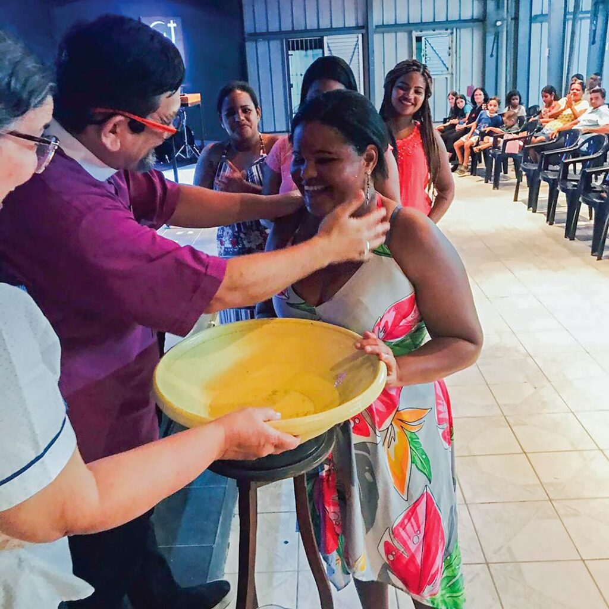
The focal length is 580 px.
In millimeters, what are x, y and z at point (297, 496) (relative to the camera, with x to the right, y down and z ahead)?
(-16, 439, 1323)

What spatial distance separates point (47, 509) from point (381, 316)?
0.80 meters

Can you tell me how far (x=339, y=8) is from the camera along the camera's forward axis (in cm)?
1148

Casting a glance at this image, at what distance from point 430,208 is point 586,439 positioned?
132 cm

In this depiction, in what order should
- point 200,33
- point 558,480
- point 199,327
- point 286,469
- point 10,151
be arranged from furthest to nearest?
1. point 200,33
2. point 199,327
3. point 558,480
4. point 286,469
5. point 10,151

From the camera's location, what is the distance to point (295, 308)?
1396 mm

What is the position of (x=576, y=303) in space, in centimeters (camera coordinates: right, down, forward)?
(189, -1, 404)

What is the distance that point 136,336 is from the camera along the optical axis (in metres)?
1.23

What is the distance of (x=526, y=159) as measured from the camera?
7059mm

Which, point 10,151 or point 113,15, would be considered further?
point 113,15

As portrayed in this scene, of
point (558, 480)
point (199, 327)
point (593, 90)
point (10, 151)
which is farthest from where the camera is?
point (593, 90)

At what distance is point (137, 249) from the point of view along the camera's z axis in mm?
990

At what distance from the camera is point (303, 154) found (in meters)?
1.28

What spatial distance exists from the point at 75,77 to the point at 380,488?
3.42 feet

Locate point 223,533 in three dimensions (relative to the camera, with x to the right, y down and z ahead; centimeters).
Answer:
(-29, 82, 207)

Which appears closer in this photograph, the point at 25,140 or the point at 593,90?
the point at 25,140

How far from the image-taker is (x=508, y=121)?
29.4 feet

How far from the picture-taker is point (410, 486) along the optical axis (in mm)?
1314

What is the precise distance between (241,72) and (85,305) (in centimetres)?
1160

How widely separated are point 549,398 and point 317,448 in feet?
7.00

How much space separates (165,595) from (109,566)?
294 mm

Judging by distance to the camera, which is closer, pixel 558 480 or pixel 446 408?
pixel 446 408

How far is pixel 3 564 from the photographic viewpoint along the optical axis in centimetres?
74
